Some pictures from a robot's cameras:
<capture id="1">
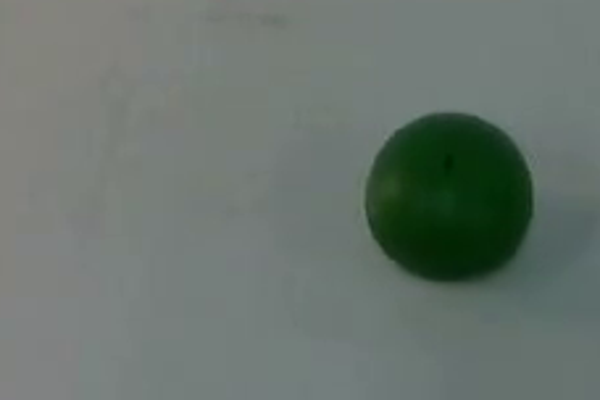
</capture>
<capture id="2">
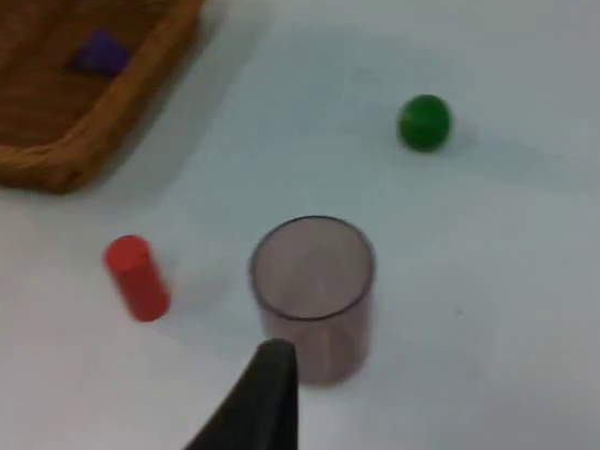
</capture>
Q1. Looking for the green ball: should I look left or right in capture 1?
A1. Right

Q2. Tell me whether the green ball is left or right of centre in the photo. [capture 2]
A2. Right

